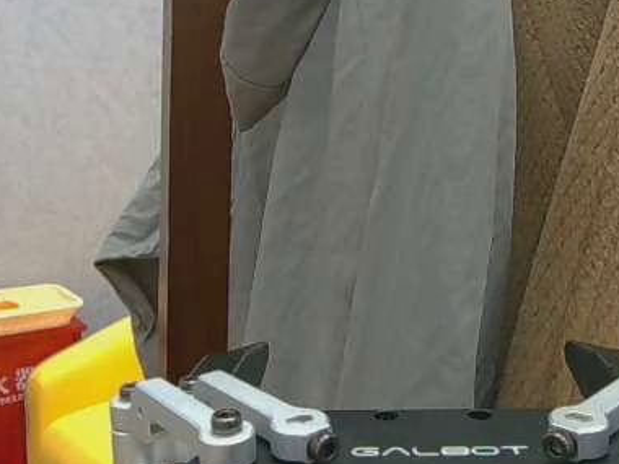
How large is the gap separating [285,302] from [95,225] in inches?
68.35

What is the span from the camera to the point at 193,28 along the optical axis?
37.6 centimetres

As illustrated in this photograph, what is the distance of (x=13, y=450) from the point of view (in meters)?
1.69

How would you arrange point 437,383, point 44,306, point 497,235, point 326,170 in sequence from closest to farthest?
point 437,383 → point 497,235 → point 326,170 → point 44,306

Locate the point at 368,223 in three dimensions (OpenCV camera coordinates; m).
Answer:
(0.020, -0.003, 0.216)

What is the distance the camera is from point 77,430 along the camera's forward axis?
1.59 meters

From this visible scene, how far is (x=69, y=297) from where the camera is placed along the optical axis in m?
1.80

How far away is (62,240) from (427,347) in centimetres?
185.1

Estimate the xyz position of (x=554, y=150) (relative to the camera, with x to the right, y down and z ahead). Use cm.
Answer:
(9.6, -3.2, 24.2)

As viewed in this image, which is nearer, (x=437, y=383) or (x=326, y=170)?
(x=437, y=383)

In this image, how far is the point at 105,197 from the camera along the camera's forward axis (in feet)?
6.40

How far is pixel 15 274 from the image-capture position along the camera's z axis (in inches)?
71.93

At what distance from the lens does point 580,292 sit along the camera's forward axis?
0.23 metres

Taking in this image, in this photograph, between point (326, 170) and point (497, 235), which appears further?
point (326, 170)

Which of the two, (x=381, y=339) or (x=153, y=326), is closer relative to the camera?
(x=381, y=339)

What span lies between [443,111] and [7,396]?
1715 millimetres

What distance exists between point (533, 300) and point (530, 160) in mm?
56

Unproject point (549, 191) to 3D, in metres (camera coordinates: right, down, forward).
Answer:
(0.094, -0.016, 0.241)

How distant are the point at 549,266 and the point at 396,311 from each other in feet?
0.24

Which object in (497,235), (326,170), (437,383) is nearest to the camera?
(437,383)

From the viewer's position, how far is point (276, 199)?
32.3 centimetres

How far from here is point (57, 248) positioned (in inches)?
74.28

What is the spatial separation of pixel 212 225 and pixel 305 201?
0.11 m
